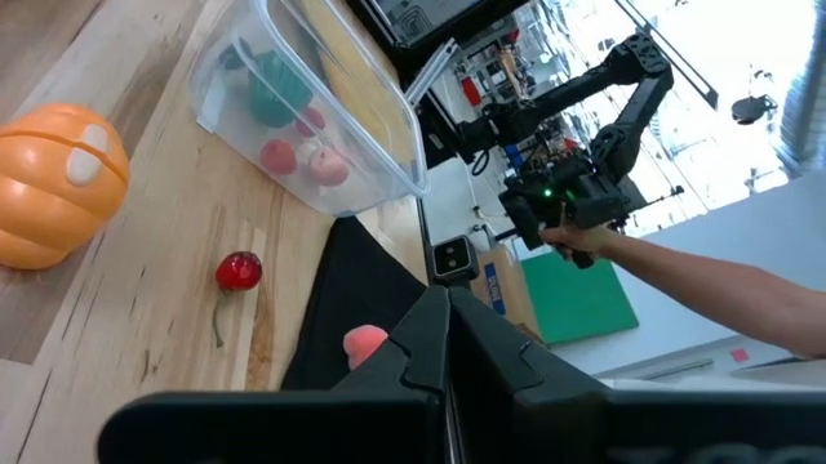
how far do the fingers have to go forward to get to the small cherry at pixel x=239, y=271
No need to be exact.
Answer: About 10 cm
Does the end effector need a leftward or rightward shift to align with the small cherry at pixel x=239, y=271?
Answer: Left
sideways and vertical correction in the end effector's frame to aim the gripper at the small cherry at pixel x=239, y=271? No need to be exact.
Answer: Left by 10 cm, down by 4 cm
